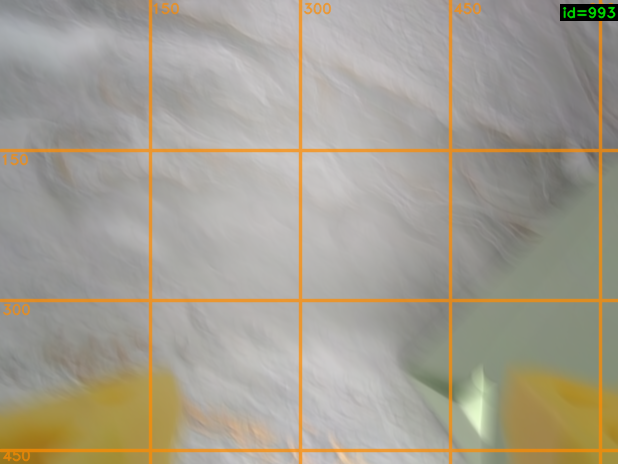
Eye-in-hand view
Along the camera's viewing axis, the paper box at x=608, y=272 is 139 millimetres out.
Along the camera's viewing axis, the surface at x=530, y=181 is 219 millimetres out.
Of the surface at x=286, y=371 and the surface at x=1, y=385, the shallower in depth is the surface at x=1, y=385.
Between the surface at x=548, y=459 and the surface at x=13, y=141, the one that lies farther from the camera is the surface at x=13, y=141.
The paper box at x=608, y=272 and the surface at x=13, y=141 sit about 175 millimetres from each other.
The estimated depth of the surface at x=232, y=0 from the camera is 175 millimetres.
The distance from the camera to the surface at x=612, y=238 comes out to 153 millimetres.
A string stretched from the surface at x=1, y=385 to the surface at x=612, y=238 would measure 183 millimetres.
